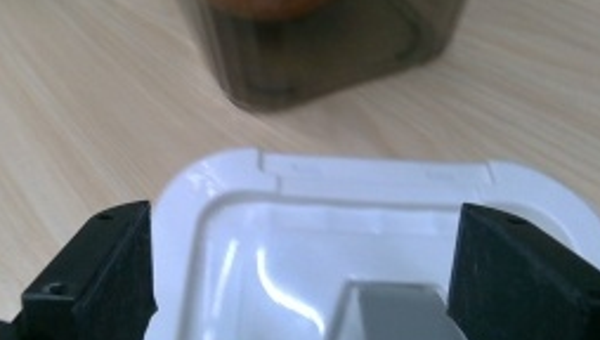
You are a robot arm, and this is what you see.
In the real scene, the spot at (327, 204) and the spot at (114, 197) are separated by 100mm, point to point.
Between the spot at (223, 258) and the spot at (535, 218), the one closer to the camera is the spot at (223, 258).
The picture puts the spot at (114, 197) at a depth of 226mm.
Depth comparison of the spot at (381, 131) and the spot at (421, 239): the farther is the spot at (381, 131).
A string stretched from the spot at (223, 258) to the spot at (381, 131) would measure 110mm.
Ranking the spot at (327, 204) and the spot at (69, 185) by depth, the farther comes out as the spot at (69, 185).
